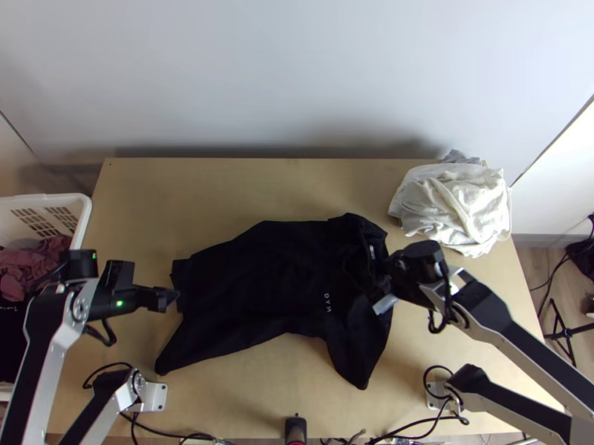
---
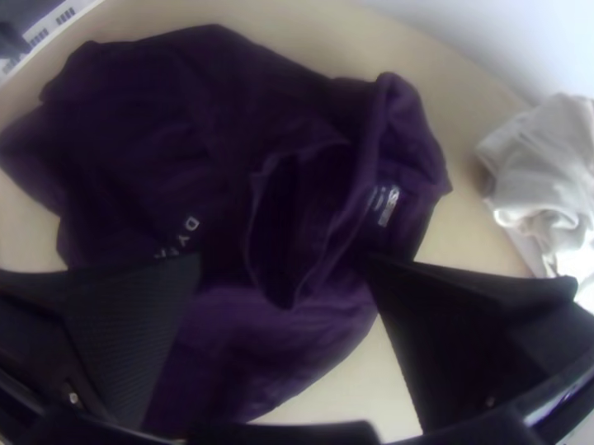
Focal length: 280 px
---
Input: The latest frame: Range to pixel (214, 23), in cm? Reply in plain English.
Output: I'd estimate 35.4 cm.
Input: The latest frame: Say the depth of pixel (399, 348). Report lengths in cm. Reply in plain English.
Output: 8.7 cm.
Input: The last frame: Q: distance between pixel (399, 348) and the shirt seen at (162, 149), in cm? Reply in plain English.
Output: They're about 27.5 cm apart.
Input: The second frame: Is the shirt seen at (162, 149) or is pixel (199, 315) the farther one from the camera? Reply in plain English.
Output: The shirt seen at (162, 149) is deeper.
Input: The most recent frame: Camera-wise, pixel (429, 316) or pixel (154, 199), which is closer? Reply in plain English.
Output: Looks like pixel (429, 316).
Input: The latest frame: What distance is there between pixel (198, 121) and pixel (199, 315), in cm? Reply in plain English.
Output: About 19.2 cm apart.
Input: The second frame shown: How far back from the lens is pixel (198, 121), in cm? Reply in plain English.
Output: Around 26.9 cm.
